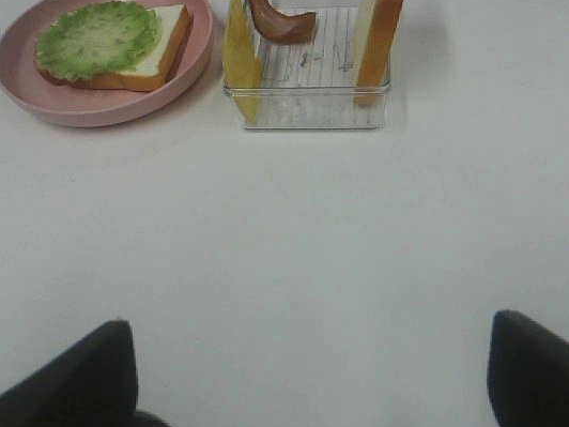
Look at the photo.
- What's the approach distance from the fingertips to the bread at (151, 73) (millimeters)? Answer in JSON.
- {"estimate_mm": 383}
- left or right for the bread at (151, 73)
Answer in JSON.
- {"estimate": "left"}
